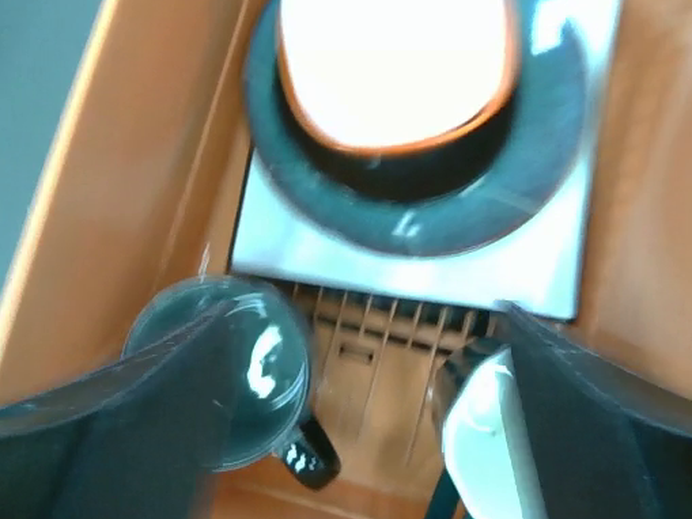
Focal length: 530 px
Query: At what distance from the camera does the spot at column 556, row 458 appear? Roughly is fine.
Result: ~10 centimeters.
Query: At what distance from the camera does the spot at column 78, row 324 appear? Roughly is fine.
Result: ~25 centimeters.
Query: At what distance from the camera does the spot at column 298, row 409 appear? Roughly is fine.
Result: ~25 centimeters.
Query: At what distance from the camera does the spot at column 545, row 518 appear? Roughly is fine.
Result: ~10 centimeters.
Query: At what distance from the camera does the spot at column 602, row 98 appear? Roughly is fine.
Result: ~33 centimeters.
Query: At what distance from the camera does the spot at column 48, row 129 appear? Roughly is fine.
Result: ~40 centimeters.
